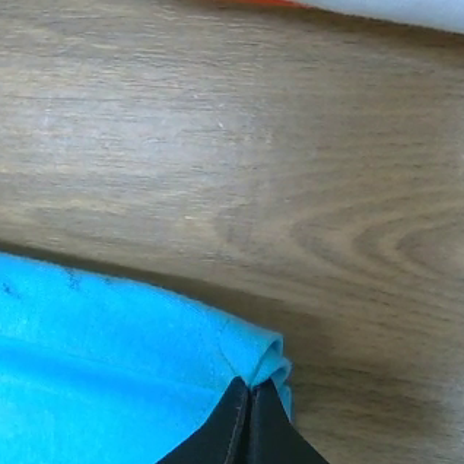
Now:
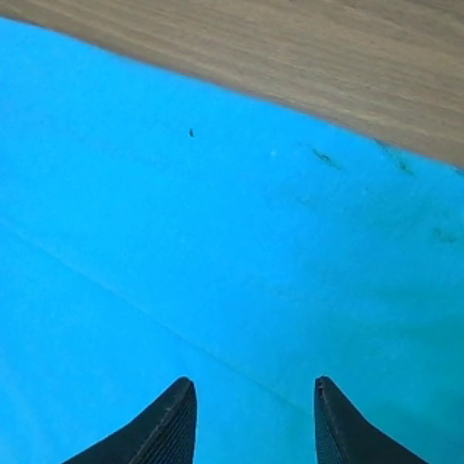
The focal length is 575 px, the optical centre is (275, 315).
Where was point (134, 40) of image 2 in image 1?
out of view
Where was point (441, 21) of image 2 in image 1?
[13, 29]
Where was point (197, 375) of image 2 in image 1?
out of view
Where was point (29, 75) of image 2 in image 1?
out of view
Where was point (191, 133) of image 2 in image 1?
out of view
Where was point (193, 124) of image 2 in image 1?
out of view
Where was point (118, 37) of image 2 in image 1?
out of view
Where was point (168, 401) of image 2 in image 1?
on the gripper
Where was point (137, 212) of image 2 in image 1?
out of view
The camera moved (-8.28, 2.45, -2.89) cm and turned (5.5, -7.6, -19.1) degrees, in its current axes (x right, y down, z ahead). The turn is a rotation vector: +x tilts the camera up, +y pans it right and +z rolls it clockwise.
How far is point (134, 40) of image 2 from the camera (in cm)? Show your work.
Same point in image 1: out of view, so can't triangulate
Depth by eye ≈ 25.1 cm
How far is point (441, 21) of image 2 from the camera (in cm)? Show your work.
Same point in image 1: (13, 29)
Lens distortion: small
Corrected for the turn = (13, 29) rotated by (-5.5, 7.6, 19.1) degrees = (197, 52)
Parallax in x = 197 − 441 = -244 px
Pixels from centre = 197 − 275 = -78 px
Depth = (focal length × move right − pixels from centre × move ahead) ÷ parallax = (575 × (-8.28) − (-78) × (-2.89)) ÷ (-244) = (-4761 − 225.42) ÷ (-244) = -4986.42 ÷ (-244) = 20.4 cm
